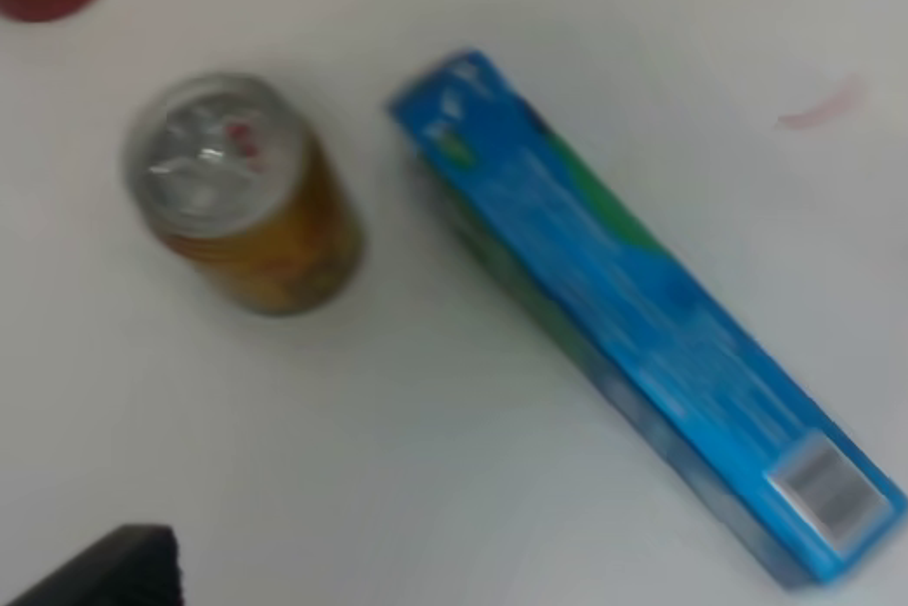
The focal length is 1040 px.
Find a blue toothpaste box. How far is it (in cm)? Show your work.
Location: (643, 311)
Opposite edges: (409, 87), (860, 558)
Apparent span = sqrt((860 - 409)^2 + (558 - 87)^2) = 652 px
Real span: about 22.8 cm
Depth = focal length * real span / apparent span = 1040 * 22.8 / 652 = 36.4 cm
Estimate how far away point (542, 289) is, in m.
0.372
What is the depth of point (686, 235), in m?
0.434
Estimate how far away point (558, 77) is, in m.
0.455
